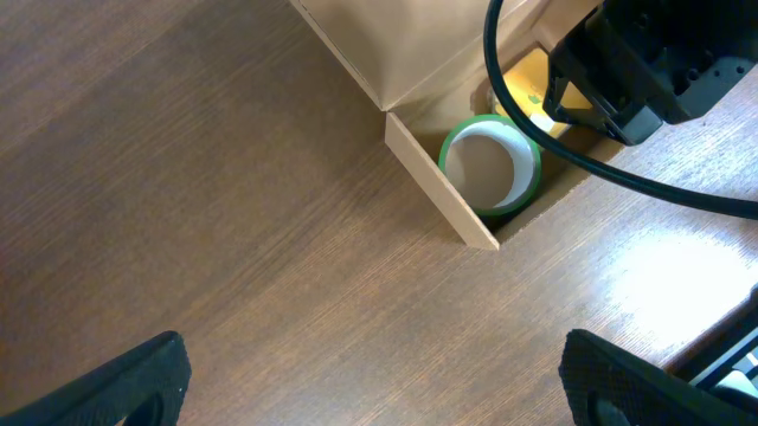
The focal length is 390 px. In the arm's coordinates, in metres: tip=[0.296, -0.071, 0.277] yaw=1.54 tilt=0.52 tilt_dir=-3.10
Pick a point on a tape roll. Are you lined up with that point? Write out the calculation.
Tape roll: at (488, 154)
Spot straight below the gripper: (389, 266)
Offset right in the image ≈ 0.099 m
Offset up in the image ≈ 0.113 m
Image right, in the arm's axes = (cos(yaw), sin(yaw)) = (cos(1.54), sin(1.54)) = (0.031, 1.000)
Image up, in the arm's axes = (-sin(yaw), cos(yaw)) = (-1.000, 0.031)
Move = offset right · image right + offset up · image up = 0.099 · (0.031, 1.000) + 0.113 · (-1.000, 0.031) = (-0.110, 0.103) m
Target = tip + move = (0.296, -0.071) + (-0.110, 0.103) = (0.186, 0.032) m
Distance to move = √((-0.110)² + 0.103²) = 0.151 m
Lined up (within 0.02 m)? 0.151 ≥ 0.02, so no
